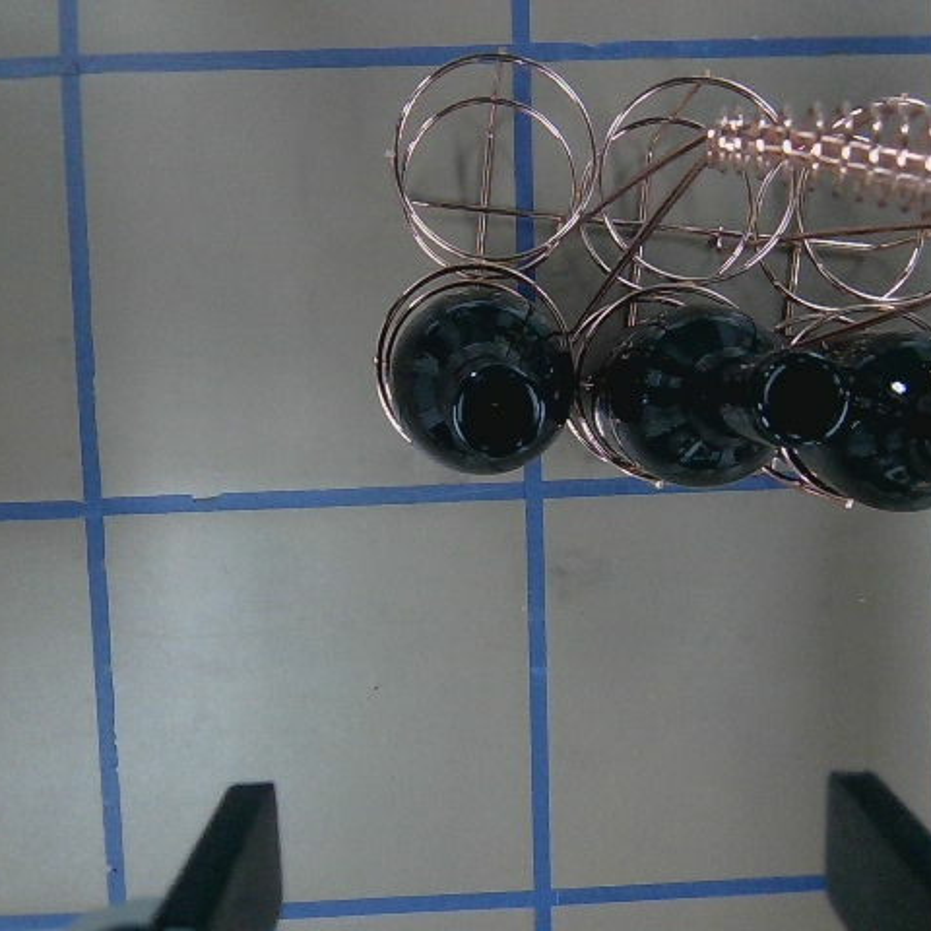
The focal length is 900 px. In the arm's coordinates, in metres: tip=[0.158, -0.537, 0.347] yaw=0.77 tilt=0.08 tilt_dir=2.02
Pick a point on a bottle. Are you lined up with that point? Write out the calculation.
Bottle: at (481, 373)
Spot straight below the gripper: (488, 559)
Gap right in the image ≈ -0.009 m
Gap up in the image ≈ 0.083 m
Image right, in the arm's axes = (cos(yaw), sin(yaw)) = (cos(0.77), sin(0.77)) = (0.718, 0.696)
Image up, in the arm's axes = (-sin(yaw), cos(yaw)) = (-0.696, 0.718)
Move = gap right · image right + gap up · image up = -0.009 · (0.718, 0.696) + 0.083 · (-0.696, 0.718) = (-0.064, 0.053) m
New position = tip + move = (0.158, -0.537) + (-0.064, 0.053) = (0.094, -0.484) m
Distance to move = √((-0.064)² + 0.053²) = 0.083 m
Lined up (within 0.02 m)? 0.083 ≥ 0.02, so no
